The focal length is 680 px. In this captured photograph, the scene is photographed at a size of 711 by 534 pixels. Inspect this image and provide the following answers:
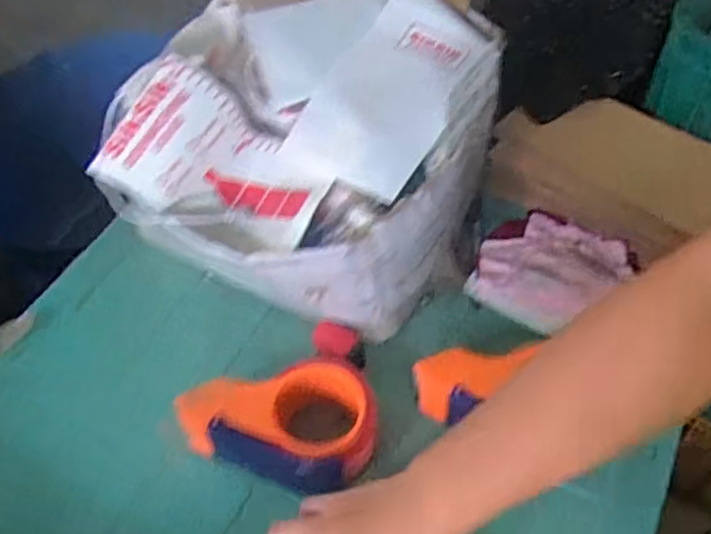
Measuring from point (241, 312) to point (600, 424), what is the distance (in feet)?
1.325

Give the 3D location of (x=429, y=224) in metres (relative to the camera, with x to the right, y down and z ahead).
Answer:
(0.068, -0.039, 0.616)

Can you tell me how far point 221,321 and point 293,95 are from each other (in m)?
0.235

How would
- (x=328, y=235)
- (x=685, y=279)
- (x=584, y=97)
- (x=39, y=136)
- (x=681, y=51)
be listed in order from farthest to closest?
(x=39, y=136) > (x=584, y=97) > (x=681, y=51) > (x=328, y=235) > (x=685, y=279)

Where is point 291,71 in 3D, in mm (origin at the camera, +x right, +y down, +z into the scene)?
(-62, -190, 657)

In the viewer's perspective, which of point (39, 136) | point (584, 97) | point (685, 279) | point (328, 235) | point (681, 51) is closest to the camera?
point (685, 279)

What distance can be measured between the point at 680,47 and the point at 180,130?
49.3 centimetres

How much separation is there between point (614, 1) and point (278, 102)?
43.0 centimetres

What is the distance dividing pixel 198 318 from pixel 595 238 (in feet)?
1.378

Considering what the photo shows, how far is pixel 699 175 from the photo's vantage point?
2.288 feet

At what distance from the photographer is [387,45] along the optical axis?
0.679 m

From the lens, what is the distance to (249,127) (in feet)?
2.192

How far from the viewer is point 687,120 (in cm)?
69.9

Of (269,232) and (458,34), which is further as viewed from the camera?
(458,34)

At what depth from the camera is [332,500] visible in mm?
463

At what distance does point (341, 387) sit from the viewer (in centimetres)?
59.1

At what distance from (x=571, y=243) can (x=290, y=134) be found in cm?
31.3

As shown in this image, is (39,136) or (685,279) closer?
(685,279)

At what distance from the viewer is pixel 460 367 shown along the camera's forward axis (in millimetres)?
572

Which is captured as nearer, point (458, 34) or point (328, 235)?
point (328, 235)

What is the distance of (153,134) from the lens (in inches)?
24.14

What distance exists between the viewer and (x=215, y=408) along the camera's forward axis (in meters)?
0.568

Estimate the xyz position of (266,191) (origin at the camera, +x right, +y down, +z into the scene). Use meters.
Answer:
(-0.083, -0.071, 0.633)
